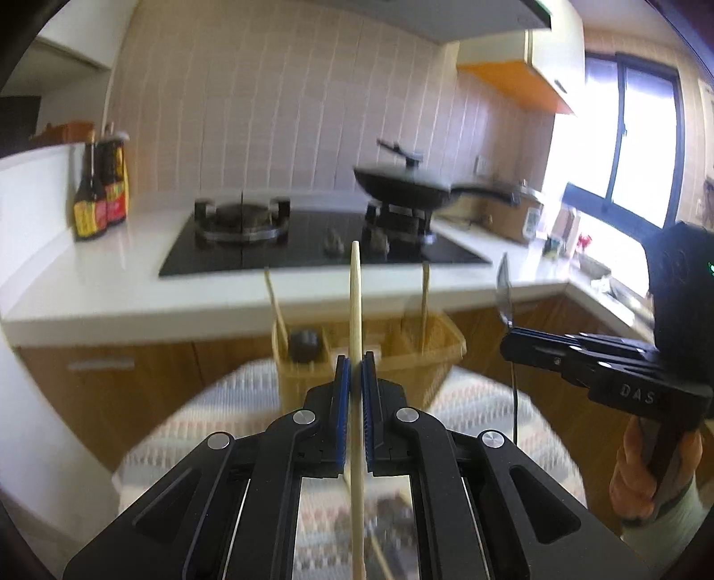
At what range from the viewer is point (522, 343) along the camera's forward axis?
140 mm

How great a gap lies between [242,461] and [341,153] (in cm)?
94.2

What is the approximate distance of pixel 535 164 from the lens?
1.05 metres

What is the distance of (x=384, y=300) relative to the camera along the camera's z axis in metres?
0.42

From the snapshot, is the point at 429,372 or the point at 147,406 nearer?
the point at 429,372

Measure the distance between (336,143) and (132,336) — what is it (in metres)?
0.81

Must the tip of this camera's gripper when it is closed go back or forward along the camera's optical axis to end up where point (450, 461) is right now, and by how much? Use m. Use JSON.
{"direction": "back", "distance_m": 0.073}

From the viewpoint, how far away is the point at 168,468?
0.21 meters

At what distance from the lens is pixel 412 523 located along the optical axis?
0.701 ft

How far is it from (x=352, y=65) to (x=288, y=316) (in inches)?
33.81

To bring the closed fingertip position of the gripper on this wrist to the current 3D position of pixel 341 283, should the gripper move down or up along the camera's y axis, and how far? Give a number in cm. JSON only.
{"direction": "up", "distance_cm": 5.2}

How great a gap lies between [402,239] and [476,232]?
18.09 inches

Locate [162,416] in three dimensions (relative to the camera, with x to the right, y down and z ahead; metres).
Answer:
(-0.350, 0.217, 0.368)

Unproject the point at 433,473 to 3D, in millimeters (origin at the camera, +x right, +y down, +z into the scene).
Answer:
(19, 43, 54)

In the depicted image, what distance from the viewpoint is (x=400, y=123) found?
2.808 feet

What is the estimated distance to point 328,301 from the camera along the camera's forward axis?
37.6 cm

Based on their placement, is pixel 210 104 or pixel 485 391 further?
pixel 210 104

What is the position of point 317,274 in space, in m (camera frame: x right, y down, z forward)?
(-0.061, -0.034, 0.430)

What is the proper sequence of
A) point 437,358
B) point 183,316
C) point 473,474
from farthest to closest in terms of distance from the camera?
point 183,316 → point 437,358 → point 473,474

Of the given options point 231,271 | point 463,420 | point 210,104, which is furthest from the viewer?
point 210,104

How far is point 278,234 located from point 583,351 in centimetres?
56.0

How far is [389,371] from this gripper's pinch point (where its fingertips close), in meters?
0.11

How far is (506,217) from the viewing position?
98.7cm

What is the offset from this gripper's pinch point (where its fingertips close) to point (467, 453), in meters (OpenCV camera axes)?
(0.031, 0.010, -0.067)

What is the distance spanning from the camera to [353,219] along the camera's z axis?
2.528 ft

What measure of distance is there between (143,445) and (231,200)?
74.8 centimetres

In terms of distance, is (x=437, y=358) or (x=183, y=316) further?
(x=183, y=316)
